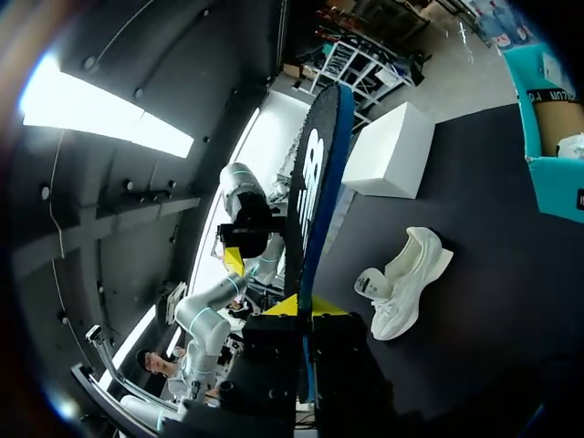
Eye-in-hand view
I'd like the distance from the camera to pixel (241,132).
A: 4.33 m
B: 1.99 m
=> A
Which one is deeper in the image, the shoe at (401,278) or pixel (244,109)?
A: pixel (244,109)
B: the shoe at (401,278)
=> A
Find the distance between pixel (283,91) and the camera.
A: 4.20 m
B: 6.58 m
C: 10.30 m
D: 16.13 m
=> A
